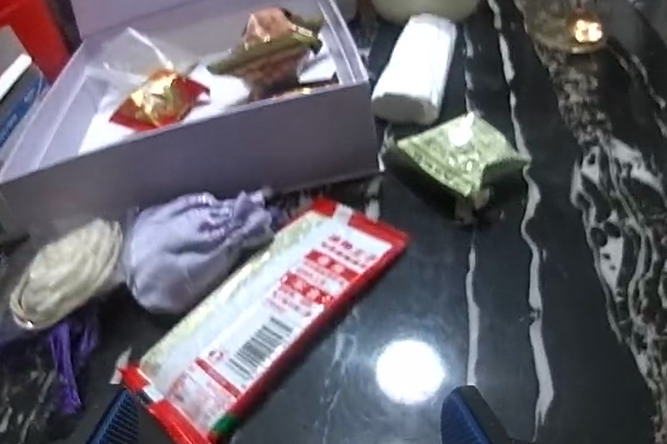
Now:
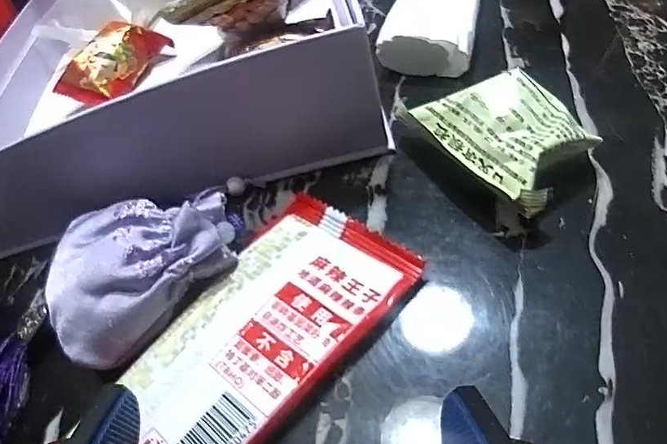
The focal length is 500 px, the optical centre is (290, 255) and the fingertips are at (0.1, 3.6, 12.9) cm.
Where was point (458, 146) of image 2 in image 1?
[429, 165]
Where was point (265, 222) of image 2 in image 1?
[291, 216]
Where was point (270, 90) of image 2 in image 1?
[291, 126]
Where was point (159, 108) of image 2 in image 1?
[200, 136]
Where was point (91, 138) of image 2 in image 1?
[145, 156]
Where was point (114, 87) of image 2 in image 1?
[163, 120]
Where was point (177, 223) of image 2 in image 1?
[236, 206]
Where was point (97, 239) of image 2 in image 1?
[173, 218]
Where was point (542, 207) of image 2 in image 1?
[486, 201]
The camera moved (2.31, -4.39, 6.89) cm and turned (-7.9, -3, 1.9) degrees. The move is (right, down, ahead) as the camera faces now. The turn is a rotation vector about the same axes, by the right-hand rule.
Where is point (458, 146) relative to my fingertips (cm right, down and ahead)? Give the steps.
In image 1: (429, 165)
Lens distortion: small
Corrected for the turn = (429, 165) rotated by (7.9, 3, -1.9) degrees = (459, 84)
Shift in y = 84 - 146 = -62 px
Pixels from centre = 84 - 255 = -171 px
Depth = (focal length * move down - pixels from centre * move ahead) / shift = (500 * (-4.39) - (-171) * 6.89) / (-62) = (-2195 - (-1178.19)) / (-62) = -1016.81 / (-62) = 16.4 cm
Right of the camera ≈ 5.9 cm
Down from the camera ≈ -3.8 cm
Offset = (right, down, depth) - fingertips = (5.9, -3.8, 16.4) - (0.1, 3.6, 12.9) = (5.8, -7.4, 3.5) cm
Is that point where the fingertips would close? no
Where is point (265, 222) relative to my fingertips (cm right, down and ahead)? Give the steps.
In image 1: (291, 216)
Lens distortion: small
Corrected for the turn = (291, 216) rotated by (7.9, 3, -1.9) degrees = (315, 145)
Shift in y = 145 - 222 = -77 px
Pixels from centre = 145 - 255 = -110 px
Depth = (focal length * move down - pixels from centre * move ahead) / shift = (500 * (-4.39) - (-110) * 6.89) / (-77) = (-2195 - (-757.9)) / (-77) = -1437.1 / (-77) = 18.7 cm
Right of the camera = (x - centre x) * depth / focal length = (265 - 290) * 18.7 / 500 = -0.9 cm
Down from the camera = (y - centre y) * depth / focal length = (222 - 255) * 18.7 / 500 = -1.2 cm
Offset = (right, down, depth) - fingertips = (-0.9, -1.2, 18.7) - (0.1, 3.6, 12.9) = (-1.0, -4.8, 5.8) cm
Is that point where the fingertips would close? no
